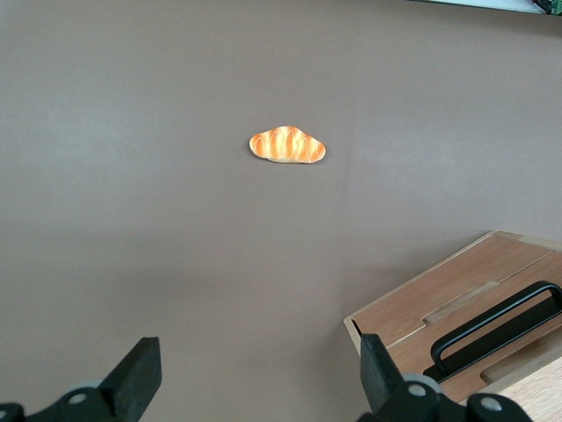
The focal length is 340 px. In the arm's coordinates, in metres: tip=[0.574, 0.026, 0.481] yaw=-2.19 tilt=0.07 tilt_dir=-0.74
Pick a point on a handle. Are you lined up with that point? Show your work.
Handle: at (549, 308)
Going straight down, the gripper lands at: (273, 220)
Error right in the image: about 0.318 m
Error up in the image: about -0.077 m
Image right, in the arm's axes = (cos(yaw), sin(yaw)) = (cos(-2.19), sin(-2.19)) = (-0.580, -0.814)
Image up, in the arm's axes = (-sin(yaw), cos(yaw)) = (0.814, -0.580)
Move = error right * image right + error up * image up = 0.318 * (-0.580, -0.814) + (-0.077) * (0.814, -0.580) = (-0.247, -0.214) m
Target = tip + move = (0.574, 0.026) + (-0.247, -0.214) = (0.327, -0.188) m
Distance to move = sqrt((-0.247)^2 + (-0.214)^2) = 0.327 m
Lined up (within 0.02 m)? 0.327 >= 0.02, so no
